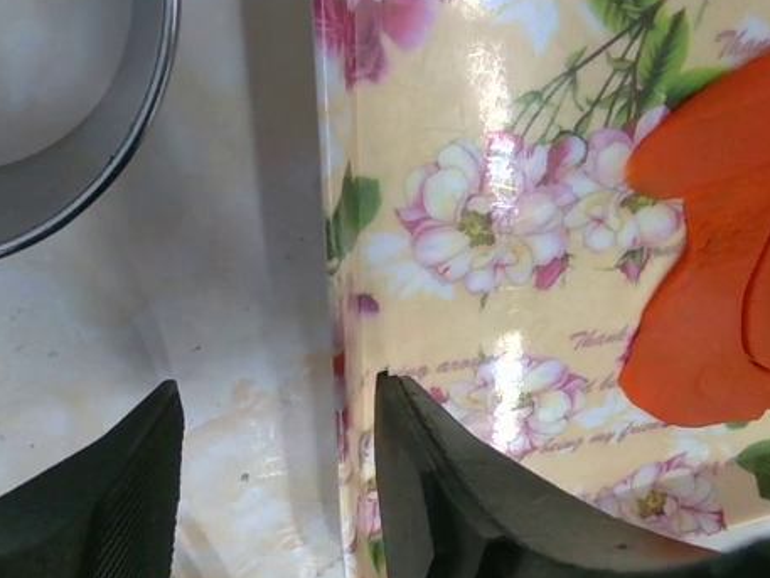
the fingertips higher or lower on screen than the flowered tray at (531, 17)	Lower
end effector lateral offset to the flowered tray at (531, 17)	Right by 4.4 cm
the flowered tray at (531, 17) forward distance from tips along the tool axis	4.3 cm
